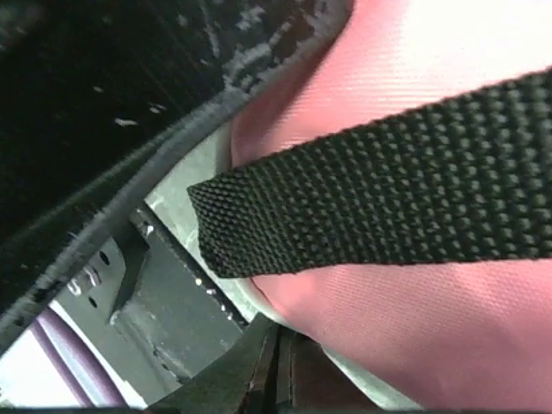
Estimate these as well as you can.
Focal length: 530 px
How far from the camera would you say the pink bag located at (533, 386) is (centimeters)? I'd say 8.9 cm.
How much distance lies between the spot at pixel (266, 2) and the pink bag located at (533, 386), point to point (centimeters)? About 7.7 cm apart.
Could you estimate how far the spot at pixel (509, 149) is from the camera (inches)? Somewhere near 2.9 in.
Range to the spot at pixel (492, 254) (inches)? It's 3.1 in away.
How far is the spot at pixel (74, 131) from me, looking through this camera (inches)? About 2.6 in.
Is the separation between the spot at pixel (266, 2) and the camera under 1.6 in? No.
